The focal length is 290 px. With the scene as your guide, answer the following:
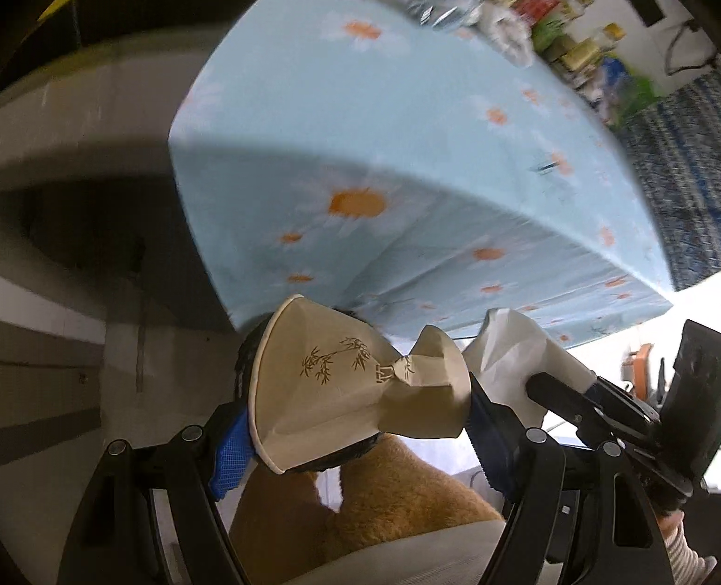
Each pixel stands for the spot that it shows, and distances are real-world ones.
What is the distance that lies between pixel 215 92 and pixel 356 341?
115 millimetres

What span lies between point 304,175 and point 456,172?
6.5cm

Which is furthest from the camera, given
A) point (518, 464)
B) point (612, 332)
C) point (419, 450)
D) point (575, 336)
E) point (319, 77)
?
point (419, 450)

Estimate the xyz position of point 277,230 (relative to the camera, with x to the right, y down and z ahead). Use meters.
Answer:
(-0.045, -0.034, 0.151)

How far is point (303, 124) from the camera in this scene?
0.305 ft

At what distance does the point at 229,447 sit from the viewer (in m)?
0.071

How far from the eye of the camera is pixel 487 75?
0.171 meters

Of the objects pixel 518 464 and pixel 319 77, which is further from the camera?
pixel 319 77

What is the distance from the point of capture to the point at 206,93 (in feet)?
0.265

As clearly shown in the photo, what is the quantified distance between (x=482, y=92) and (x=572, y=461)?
21.7 centimetres

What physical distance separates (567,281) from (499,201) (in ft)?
0.598

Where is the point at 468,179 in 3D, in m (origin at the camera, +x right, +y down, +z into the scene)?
(0.049, -0.052, 0.118)

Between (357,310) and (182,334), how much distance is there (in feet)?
2.235

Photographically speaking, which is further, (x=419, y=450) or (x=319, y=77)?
(x=419, y=450)

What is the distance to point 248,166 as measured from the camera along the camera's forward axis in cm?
9.6

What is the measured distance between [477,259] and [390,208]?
95 mm

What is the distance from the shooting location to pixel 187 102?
0.077 m

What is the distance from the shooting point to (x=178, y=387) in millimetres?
746

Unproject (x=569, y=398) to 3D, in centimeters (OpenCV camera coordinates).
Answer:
(12.0, 6.0, 12.5)

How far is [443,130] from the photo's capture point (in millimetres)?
121

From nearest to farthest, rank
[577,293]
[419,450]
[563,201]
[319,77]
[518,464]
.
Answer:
[518,464] < [319,77] < [563,201] < [577,293] < [419,450]

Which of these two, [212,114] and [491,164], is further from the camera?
[491,164]

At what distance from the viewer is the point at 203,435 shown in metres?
0.070
